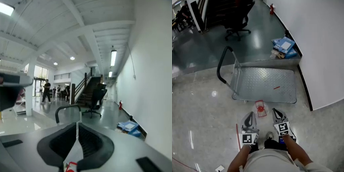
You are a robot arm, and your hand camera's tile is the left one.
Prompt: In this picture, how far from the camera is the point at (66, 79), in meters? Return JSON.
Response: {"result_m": 4.823}

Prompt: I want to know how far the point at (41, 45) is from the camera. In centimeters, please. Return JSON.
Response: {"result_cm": 170.7}

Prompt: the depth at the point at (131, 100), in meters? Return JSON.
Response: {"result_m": 1.747}

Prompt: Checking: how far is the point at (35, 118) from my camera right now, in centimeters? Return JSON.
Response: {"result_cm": 155.4}

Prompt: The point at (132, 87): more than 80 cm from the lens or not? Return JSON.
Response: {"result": true}

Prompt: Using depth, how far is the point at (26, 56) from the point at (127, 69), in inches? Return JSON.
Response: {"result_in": 171.1}

